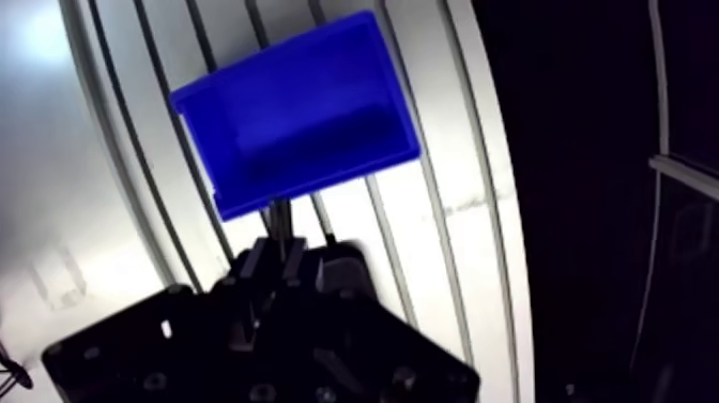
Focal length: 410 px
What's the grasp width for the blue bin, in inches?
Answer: 4.0
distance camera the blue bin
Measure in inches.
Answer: 13.1
